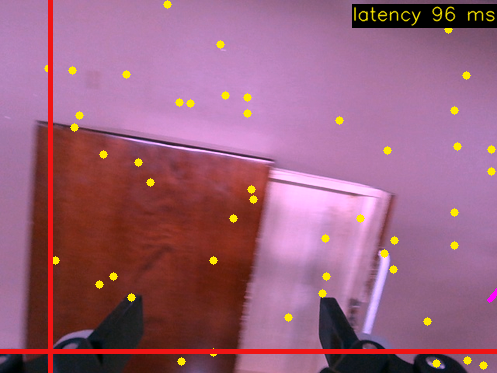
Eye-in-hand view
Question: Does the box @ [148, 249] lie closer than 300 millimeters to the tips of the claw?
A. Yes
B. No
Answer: A

